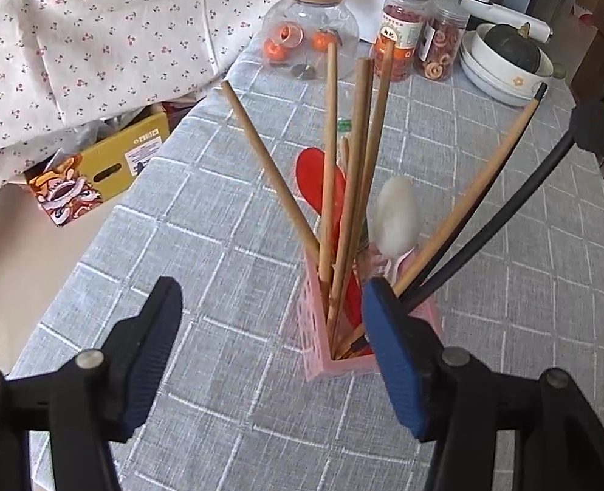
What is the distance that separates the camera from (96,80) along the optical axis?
1.592 feet

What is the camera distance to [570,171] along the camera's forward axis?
0.449 metres

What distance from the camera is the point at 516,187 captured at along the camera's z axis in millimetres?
418

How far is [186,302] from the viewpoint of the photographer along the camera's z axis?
30.4 cm

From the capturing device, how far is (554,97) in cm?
54.5

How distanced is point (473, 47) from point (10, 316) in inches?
35.38

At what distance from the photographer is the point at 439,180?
0.407 meters

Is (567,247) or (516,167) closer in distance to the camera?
(567,247)

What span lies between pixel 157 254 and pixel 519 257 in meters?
0.373

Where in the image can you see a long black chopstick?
(488, 228)

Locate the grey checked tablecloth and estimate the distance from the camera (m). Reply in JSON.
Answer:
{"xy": [227, 417], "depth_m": 0.262}

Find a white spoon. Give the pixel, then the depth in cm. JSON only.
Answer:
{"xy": [397, 216], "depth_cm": 21.7}

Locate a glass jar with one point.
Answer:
(309,36)

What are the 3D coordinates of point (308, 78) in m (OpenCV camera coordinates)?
(0.011, -0.225, 0.472)

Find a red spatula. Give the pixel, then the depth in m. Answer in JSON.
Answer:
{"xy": [318, 185], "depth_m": 0.206}

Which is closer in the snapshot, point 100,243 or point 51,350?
point 51,350

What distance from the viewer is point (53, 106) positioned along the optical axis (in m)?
0.455

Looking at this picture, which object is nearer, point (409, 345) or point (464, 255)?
point (409, 345)

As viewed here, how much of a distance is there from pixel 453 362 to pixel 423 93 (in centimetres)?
49.1

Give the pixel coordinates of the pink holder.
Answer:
(336, 338)

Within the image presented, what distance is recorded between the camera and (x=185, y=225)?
0.339 meters

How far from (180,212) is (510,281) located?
343 millimetres

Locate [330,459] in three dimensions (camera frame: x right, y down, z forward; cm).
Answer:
(2.5, 16.6, 25.5)
